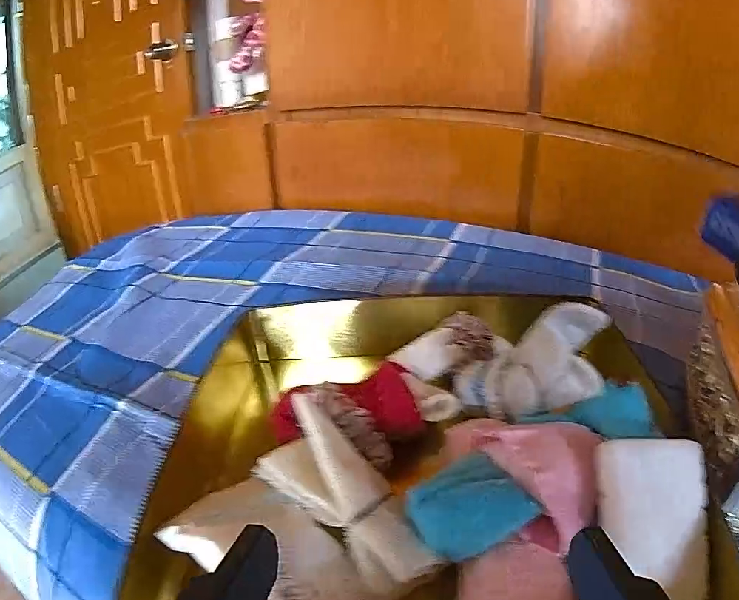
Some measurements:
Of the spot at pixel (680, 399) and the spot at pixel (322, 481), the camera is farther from the spot at pixel (680, 399).
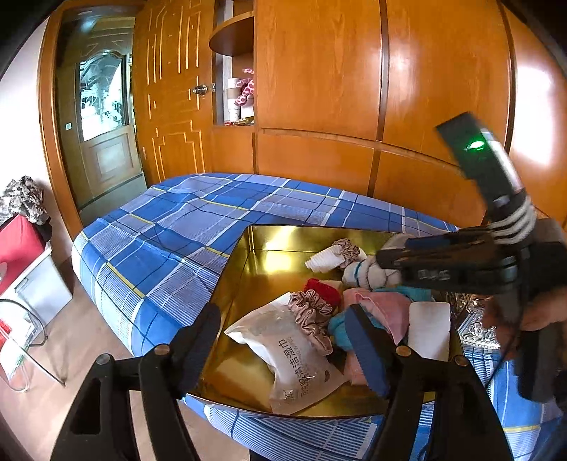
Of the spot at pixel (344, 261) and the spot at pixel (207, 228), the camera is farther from the spot at pixel (207, 228).
